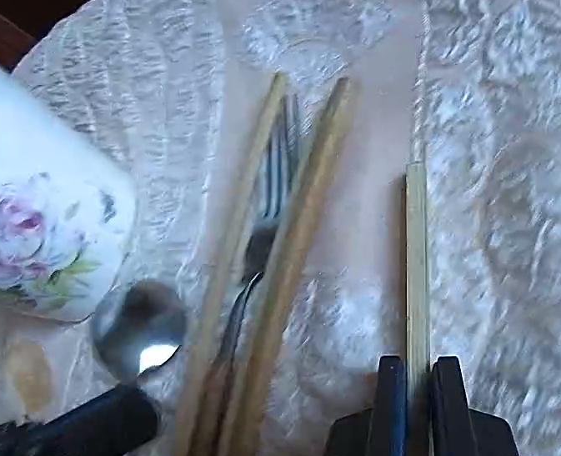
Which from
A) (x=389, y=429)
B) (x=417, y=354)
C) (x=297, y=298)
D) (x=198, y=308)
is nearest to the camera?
(x=389, y=429)

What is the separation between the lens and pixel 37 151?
8.49 inches

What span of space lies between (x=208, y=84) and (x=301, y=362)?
0.435ft

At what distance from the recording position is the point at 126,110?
0.278 metres

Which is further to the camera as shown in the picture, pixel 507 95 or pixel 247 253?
pixel 247 253

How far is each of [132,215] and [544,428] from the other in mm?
214

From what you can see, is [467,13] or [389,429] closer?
[389,429]

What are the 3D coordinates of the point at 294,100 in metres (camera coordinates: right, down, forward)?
(0.004, -0.047, 0.186)

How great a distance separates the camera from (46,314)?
9.83 inches

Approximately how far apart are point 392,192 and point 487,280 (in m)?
0.041

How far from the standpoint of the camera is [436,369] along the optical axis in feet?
0.357

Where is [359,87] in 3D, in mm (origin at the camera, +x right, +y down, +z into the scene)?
(26, -48, 169)

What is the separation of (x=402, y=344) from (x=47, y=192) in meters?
0.171

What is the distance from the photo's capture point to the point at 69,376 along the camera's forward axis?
244 millimetres

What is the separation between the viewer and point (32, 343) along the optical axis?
0.278 metres

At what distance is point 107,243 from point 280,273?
120 mm

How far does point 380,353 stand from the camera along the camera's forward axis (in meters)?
0.134

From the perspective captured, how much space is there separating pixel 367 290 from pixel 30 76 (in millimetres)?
334

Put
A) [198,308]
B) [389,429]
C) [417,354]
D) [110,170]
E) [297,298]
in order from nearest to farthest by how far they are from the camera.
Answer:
[389,429], [417,354], [297,298], [198,308], [110,170]

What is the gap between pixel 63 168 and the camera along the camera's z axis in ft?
0.747

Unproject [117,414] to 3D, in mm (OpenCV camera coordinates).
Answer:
(-63, 67, 176)

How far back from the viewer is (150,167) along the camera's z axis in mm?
255
